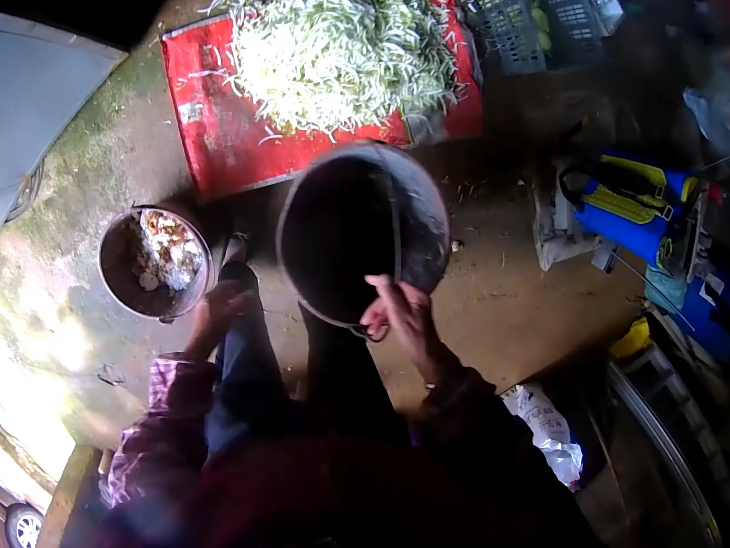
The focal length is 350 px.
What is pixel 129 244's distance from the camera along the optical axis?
807mm

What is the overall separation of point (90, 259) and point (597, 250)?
6.442ft

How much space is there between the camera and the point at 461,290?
128.4 centimetres

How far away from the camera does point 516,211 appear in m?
1.19

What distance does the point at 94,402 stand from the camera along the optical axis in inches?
42.99

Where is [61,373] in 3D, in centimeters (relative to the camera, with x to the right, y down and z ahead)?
(-124.0, 44.3, 98.3)

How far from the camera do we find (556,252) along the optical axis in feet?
4.12

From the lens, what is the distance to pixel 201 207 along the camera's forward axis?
90.3 cm

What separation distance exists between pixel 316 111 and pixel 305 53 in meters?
0.17

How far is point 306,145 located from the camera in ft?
3.03

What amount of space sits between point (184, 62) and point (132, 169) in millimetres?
357

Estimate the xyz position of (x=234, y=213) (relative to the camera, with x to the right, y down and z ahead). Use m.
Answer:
(-0.380, -0.178, 0.951)

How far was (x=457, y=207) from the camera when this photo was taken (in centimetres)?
115.8

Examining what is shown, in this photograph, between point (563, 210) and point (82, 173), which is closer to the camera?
point (82, 173)

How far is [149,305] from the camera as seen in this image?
0.89 metres

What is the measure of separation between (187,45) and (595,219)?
1422mm

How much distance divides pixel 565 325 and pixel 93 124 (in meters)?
2.05

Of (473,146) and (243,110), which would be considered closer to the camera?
(243,110)

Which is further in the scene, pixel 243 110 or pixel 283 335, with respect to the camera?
pixel 283 335

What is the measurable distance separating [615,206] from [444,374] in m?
1.01

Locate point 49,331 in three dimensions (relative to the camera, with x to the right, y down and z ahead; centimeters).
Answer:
(-120.5, 24.6, 91.3)
